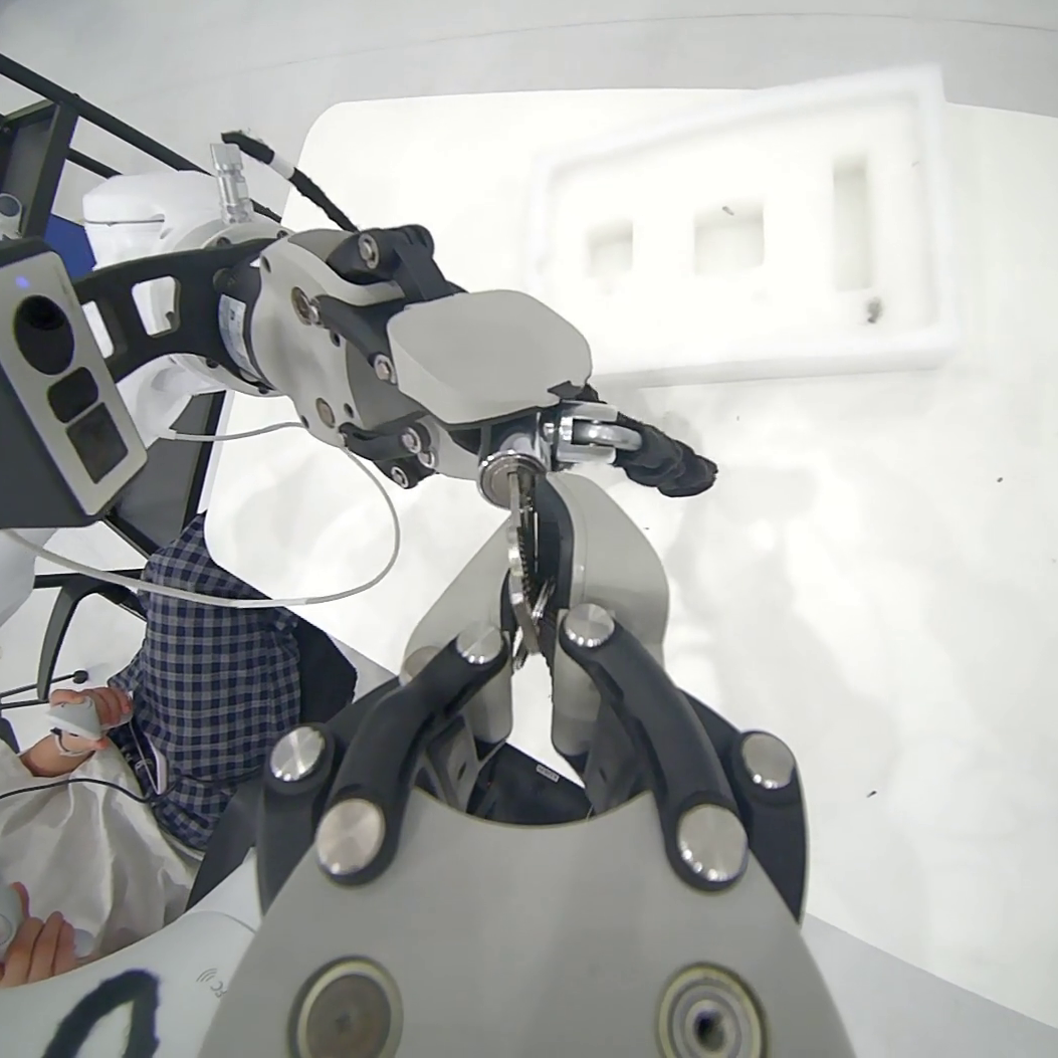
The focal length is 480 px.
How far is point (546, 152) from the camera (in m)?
0.403
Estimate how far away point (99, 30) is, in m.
2.031
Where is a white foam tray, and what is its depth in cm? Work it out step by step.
Location: (748, 227)
Edge pixels: (528, 245), (951, 215)
Apparent span = √((951 − 528)² + (245 − 215)²) = 424 px
Actual span ≈ 30.9 cm
Depth = focal length × actual span / apparent span = 480 × 30.9 / 424 = 35.0 cm
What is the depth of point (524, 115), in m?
0.451
